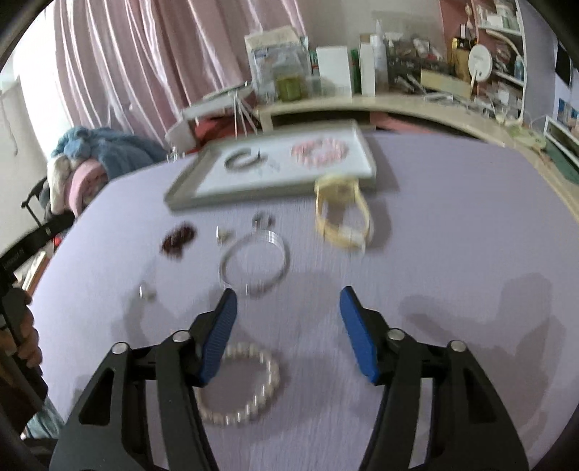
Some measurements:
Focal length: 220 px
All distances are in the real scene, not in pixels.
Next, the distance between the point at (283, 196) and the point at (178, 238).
Just about 14.1 cm.
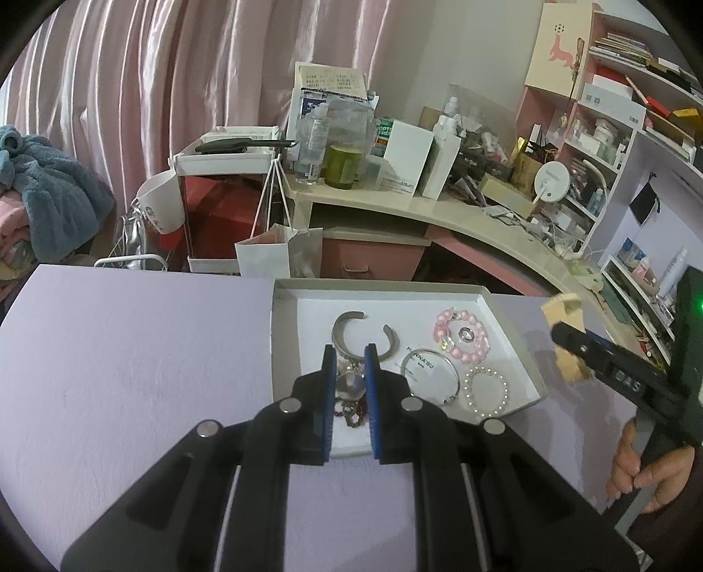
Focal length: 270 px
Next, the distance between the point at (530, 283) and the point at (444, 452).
Just about 74.6 cm.
